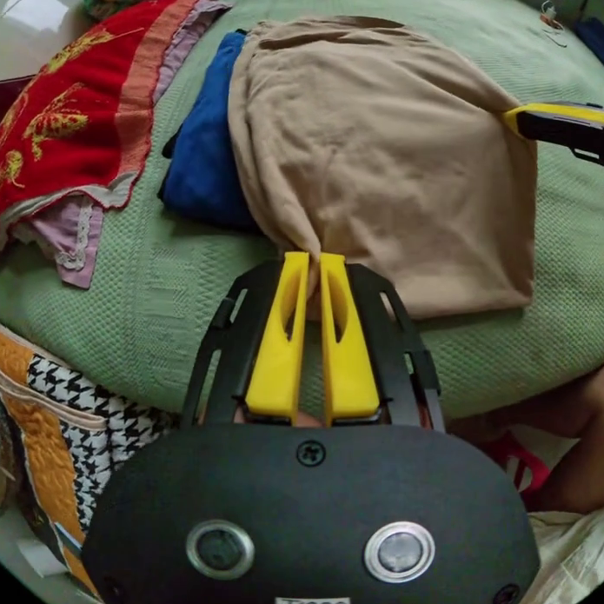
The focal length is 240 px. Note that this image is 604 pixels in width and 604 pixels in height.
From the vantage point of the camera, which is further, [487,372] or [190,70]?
[190,70]

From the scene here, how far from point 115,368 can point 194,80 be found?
1.604 ft

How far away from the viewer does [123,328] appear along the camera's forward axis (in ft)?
0.857

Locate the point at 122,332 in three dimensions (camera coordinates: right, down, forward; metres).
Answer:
(-0.225, 0.045, 0.261)

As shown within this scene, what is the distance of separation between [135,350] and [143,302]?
0.062m

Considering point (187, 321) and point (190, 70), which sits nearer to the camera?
point (187, 321)

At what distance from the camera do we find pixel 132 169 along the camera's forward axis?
276mm

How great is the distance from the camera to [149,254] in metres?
0.267

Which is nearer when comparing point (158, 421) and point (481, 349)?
point (481, 349)

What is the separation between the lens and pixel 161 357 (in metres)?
0.264

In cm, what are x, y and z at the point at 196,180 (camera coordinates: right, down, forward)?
(-12.2, -13.4, 23.9)

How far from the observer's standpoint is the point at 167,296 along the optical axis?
10.38 inches

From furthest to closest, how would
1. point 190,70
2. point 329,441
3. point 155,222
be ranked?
point 190,70, point 155,222, point 329,441

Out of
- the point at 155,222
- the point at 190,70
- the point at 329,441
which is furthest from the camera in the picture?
the point at 190,70

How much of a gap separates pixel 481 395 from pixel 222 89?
0.531 metres

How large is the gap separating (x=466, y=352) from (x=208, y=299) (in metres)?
0.306

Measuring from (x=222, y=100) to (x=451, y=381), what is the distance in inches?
17.73

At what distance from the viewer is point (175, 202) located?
24.2 centimetres

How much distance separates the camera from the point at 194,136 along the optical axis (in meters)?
0.228

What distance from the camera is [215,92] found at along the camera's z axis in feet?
0.762

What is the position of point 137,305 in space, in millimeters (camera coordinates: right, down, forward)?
(-201, 10, 262)

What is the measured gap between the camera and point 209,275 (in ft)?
0.879
